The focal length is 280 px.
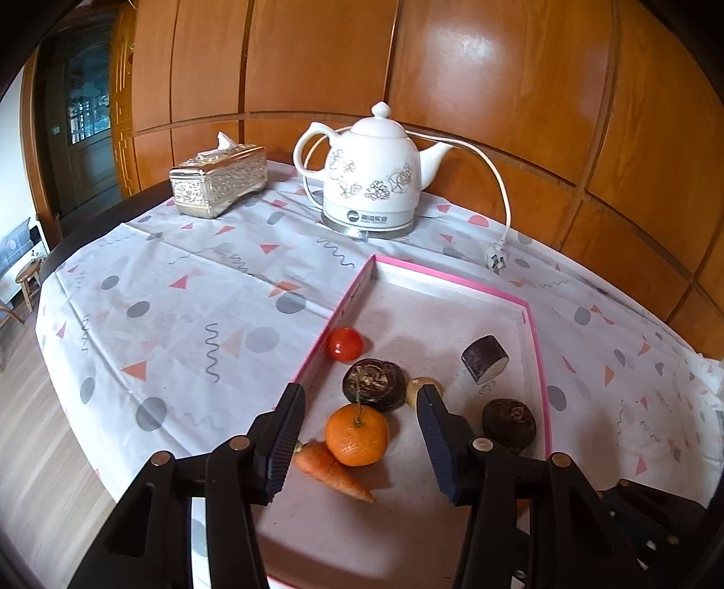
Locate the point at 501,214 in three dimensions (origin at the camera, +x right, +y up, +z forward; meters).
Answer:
(0.264, 0.188, 0.444)

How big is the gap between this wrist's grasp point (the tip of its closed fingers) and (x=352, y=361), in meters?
0.089

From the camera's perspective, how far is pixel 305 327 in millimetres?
255

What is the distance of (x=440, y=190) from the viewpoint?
469 millimetres

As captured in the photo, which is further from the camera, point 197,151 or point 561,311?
point 197,151

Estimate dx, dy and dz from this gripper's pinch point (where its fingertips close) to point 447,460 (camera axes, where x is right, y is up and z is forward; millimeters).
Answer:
(27, -9, -58)

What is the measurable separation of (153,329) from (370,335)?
221mm

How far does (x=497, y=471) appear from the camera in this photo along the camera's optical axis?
0.062m

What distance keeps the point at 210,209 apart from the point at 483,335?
45.2 cm

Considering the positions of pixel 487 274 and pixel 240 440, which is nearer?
pixel 240 440

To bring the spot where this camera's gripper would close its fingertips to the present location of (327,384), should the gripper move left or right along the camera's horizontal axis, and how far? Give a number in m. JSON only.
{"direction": "left", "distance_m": 0.024}

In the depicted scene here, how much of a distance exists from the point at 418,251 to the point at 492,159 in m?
0.249

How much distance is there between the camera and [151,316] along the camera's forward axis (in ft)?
0.785

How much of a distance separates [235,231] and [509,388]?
408mm

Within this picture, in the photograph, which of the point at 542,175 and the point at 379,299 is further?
the point at 542,175

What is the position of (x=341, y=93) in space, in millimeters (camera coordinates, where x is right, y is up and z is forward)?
(-35, 437, 418)

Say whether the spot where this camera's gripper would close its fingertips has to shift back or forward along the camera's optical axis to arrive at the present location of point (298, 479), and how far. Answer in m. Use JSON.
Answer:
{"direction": "forward", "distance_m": 0.021}

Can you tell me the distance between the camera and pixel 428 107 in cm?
38.0

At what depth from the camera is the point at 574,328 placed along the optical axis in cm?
30.1

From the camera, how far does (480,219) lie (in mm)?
429

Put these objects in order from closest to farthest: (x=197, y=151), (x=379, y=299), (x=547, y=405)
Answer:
(x=547, y=405)
(x=379, y=299)
(x=197, y=151)

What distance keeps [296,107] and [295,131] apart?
0.195 feet

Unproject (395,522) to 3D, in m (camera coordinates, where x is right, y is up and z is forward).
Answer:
(0.023, -0.128, 0.137)

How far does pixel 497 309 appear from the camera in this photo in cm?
28.6

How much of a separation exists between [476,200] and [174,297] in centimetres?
50.3

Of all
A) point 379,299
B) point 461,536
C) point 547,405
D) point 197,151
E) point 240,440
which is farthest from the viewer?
point 197,151

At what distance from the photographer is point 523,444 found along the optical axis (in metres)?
0.160
